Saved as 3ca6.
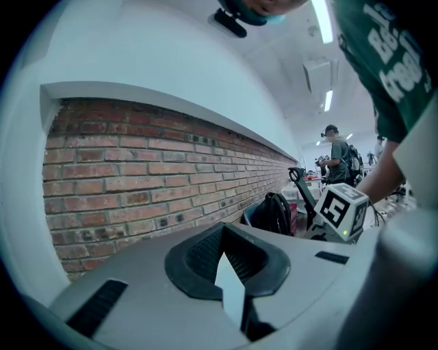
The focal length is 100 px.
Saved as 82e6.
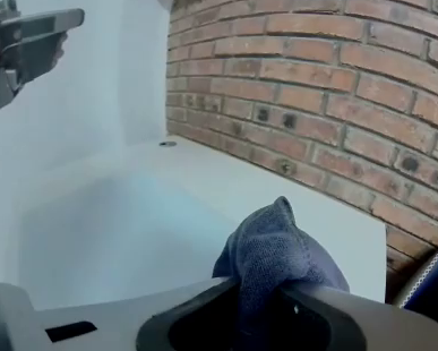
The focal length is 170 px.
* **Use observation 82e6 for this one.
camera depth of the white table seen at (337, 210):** 32.0 centimeters.
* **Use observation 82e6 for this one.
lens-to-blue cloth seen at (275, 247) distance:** 8.6 centimeters.
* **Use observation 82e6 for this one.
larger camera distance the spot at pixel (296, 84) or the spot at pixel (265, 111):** The spot at pixel (265, 111).
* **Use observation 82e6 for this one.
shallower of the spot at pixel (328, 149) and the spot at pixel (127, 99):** The spot at pixel (328, 149).
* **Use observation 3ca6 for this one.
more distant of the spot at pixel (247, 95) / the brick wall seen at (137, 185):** The spot at pixel (247, 95).
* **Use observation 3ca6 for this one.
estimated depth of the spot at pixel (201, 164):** 58.1 centimeters.
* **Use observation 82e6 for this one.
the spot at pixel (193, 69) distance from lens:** 58.4 centimeters.
